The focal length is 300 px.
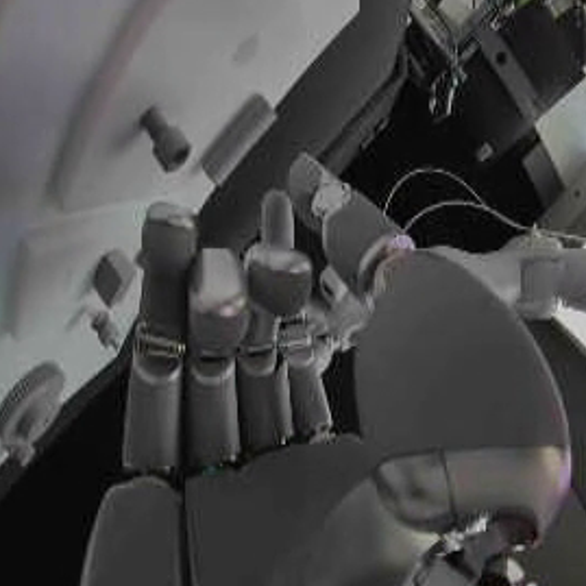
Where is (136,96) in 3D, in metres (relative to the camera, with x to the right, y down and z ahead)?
(-0.057, -0.054, 0.087)

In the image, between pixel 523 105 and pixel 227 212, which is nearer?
pixel 227 212

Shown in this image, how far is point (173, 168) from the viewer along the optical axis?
105 mm

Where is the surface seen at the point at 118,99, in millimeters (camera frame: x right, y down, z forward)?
(-60, -50, 81)

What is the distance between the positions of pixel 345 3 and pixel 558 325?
2.355 meters

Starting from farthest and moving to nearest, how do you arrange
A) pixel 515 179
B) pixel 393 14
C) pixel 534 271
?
pixel 515 179 > pixel 534 271 > pixel 393 14

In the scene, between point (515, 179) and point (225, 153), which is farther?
point (515, 179)

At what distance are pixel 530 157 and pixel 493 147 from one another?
1767mm

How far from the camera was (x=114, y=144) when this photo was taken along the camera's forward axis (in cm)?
9.5

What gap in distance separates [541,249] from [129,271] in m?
0.513

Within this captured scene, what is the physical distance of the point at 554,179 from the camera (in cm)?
188.2

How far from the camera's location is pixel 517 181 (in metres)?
1.931

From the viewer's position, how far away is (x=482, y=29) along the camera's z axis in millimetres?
703

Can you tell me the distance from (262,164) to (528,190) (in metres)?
2.661

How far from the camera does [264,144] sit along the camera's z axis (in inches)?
10.79

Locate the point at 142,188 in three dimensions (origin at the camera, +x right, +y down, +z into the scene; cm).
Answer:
(-7.7, -4.1, 13.6)

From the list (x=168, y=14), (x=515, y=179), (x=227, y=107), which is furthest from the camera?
(x=515, y=179)

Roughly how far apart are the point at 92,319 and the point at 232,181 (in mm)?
158

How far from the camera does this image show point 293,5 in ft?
0.389

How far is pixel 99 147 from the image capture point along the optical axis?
8.9cm

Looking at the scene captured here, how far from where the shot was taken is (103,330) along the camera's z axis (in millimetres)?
174

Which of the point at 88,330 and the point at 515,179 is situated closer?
the point at 88,330
